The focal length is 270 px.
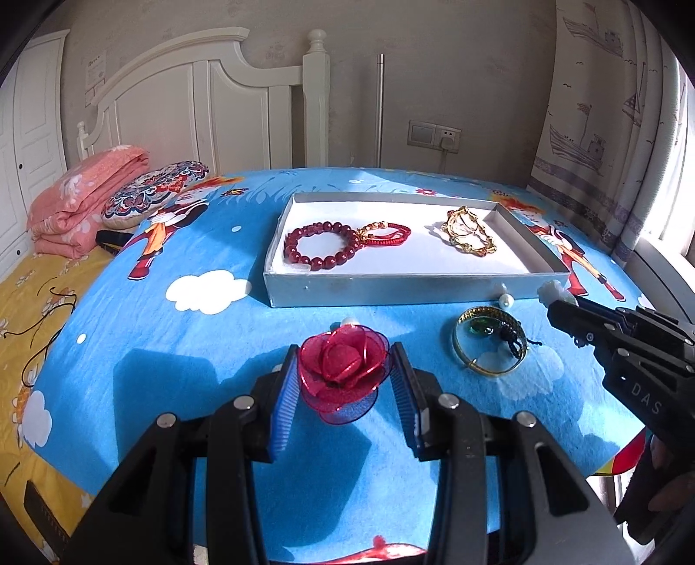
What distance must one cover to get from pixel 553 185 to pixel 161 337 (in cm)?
79.0

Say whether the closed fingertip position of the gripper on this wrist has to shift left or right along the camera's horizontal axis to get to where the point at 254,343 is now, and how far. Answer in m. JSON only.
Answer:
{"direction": "left", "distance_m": 0.064}

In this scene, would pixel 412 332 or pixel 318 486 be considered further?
pixel 412 332

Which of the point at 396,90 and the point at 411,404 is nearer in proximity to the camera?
the point at 411,404

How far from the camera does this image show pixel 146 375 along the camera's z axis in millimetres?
145

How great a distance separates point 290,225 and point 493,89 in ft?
2.766

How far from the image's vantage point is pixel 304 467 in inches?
4.51

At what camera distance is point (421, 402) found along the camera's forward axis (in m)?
0.078

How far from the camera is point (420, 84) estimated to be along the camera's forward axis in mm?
644

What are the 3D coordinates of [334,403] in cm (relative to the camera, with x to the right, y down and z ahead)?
(-0.5, 4.8, 10.2)

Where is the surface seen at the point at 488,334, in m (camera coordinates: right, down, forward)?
(0.109, 0.037, 0.184)

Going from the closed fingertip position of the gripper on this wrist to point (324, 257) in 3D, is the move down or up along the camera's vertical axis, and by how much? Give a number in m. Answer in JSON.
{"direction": "up", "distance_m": 0.063}

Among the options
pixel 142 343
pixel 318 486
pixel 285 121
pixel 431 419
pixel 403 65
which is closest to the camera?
pixel 431 419

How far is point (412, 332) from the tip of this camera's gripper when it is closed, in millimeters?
77

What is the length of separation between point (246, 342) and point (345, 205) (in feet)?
0.700

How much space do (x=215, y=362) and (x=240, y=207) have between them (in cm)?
26.7

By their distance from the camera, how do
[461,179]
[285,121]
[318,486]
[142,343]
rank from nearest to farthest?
[318,486]
[142,343]
[461,179]
[285,121]

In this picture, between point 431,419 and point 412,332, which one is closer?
point 431,419

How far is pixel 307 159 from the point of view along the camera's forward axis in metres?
0.798

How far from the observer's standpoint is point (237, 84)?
664mm

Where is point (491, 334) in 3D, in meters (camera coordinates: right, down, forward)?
(0.112, 0.038, 0.185)

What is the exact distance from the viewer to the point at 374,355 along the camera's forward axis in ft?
0.356

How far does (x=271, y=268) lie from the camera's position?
200mm

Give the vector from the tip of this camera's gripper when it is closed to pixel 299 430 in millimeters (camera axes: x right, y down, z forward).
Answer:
(-26, 45, 1)

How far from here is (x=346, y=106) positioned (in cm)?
72.9

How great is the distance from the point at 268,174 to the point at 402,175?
0.261 metres

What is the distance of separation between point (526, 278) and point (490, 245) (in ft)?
0.279
